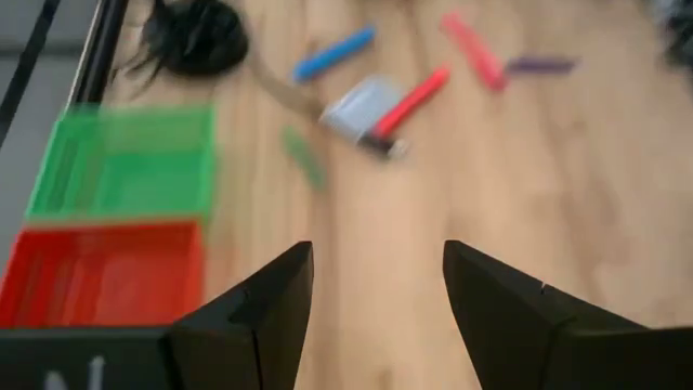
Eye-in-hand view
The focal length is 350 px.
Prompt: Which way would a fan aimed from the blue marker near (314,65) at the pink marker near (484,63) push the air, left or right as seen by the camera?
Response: right

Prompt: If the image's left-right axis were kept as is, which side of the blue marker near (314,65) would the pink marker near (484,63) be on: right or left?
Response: right

